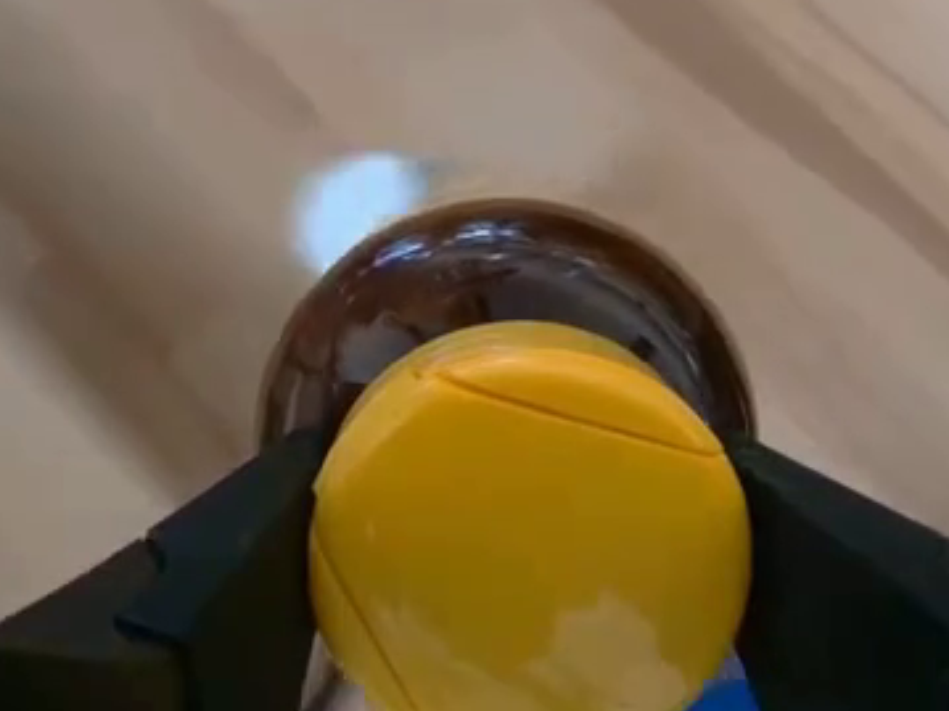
Tell me if the yellow cap would slide into a 4in opening without touching the sides. Yes or no?
Answer: Yes.
What depth would a depth sensor at the camera report for the yellow cap in inches?
Answer: 3.4in.
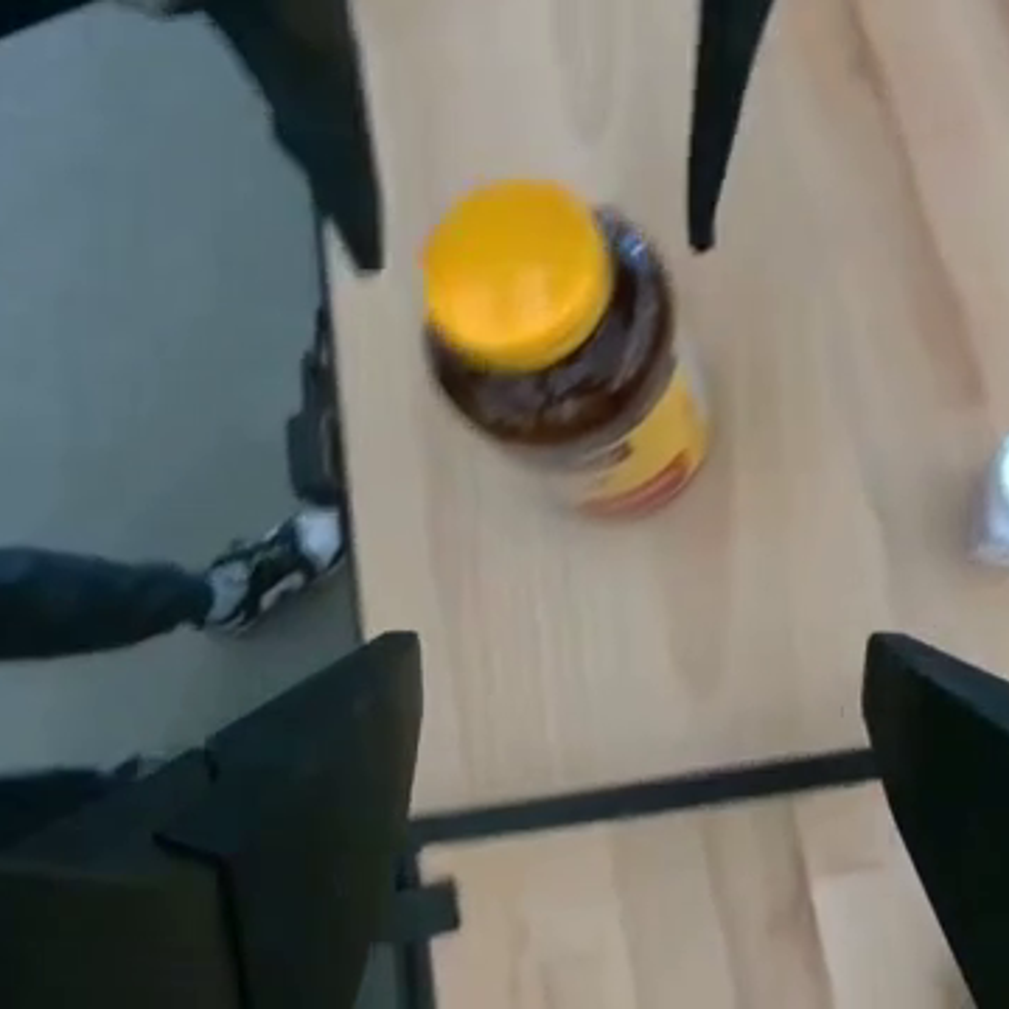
What depth would a depth sensor at the camera report for the yellow cap in inches?
Answer: 8.5in.
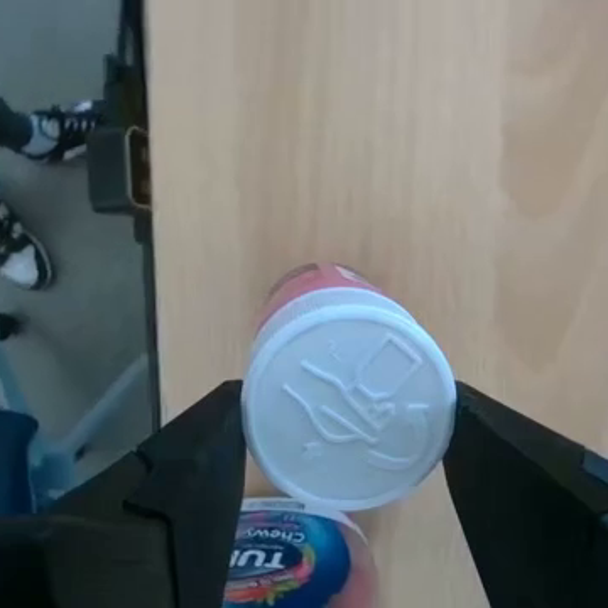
What depth would a depth sensor at the camera report for the white cap in inches?
Answer: 3.8in.
